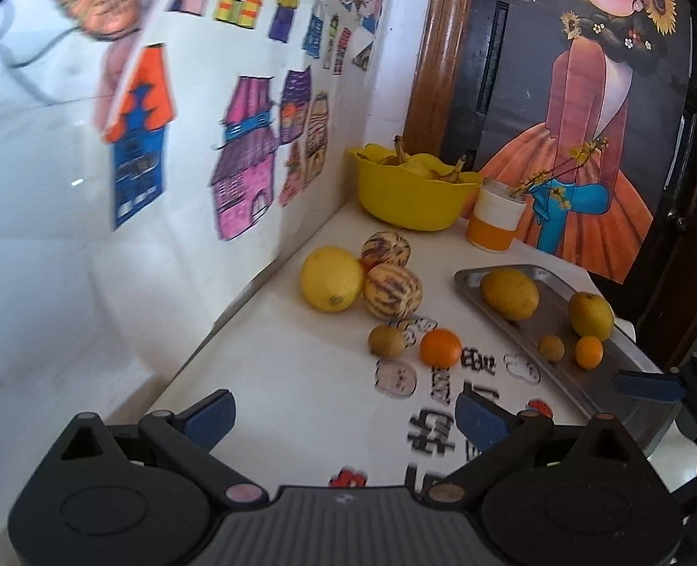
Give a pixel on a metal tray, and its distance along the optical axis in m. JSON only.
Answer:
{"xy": [571, 386], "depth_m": 0.260}

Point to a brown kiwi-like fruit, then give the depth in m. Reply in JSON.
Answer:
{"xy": [388, 342], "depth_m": 0.256}

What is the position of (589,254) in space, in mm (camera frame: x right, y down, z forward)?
(699, -98, 824)

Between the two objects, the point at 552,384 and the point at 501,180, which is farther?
the point at 501,180

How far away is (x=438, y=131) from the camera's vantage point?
0.587 m

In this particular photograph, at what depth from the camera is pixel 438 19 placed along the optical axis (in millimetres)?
476

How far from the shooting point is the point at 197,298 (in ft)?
0.607

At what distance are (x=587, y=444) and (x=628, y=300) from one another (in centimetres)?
116.3

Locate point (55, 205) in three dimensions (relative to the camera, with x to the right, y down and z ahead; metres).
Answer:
(-0.107, -0.031, 0.090)

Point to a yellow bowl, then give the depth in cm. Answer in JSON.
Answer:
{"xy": [408, 196], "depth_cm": 46.4}

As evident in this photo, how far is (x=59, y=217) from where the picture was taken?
0.093 m

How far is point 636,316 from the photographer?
86.1 centimetres

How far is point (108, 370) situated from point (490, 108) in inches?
34.82

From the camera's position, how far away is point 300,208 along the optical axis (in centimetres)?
35.1

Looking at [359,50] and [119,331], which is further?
[359,50]

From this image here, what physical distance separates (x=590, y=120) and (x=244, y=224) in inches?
35.51

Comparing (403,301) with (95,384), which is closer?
(95,384)

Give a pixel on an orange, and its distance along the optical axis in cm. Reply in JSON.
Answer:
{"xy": [440, 346], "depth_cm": 25.8}

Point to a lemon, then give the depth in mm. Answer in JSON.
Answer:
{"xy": [331, 279], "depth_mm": 282}

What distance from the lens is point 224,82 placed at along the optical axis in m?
0.162

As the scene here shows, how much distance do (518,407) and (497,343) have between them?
0.084m

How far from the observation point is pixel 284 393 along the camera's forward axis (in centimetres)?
21.0
